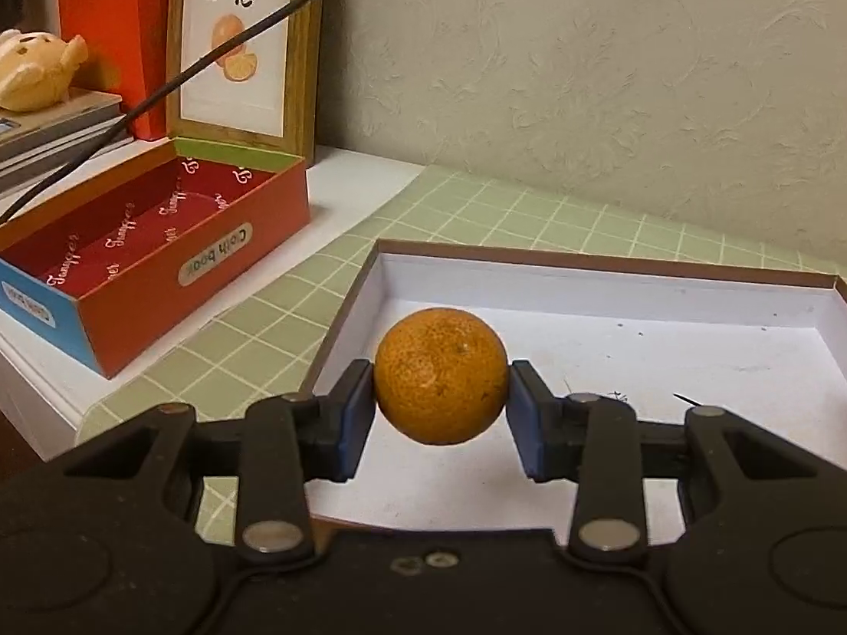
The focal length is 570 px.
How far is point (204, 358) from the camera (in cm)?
32.8
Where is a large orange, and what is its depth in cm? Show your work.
Location: (441, 366)
Endpoints: (440, 307), (440, 444)
Apparent size = 444 - 307 = 137 px
Actual size ≈ 3.6 cm
Distance = focal length * actual size / apparent size = 570 * 3.6 / 137 = 15.0 cm
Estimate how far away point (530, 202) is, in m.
0.522
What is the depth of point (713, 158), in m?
0.491
